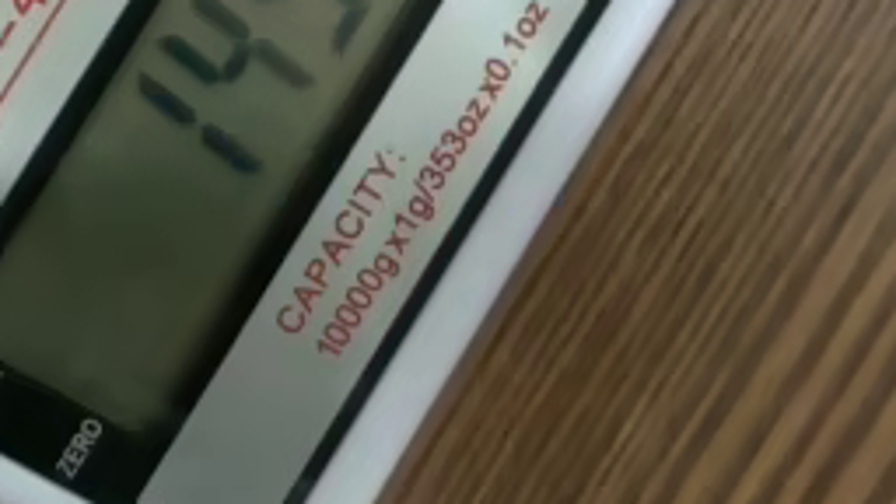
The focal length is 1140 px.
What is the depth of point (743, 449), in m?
0.131
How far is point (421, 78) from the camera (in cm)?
10.8
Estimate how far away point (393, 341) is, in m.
0.109
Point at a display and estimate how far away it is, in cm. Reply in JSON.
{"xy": [110, 295], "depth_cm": 10.4}
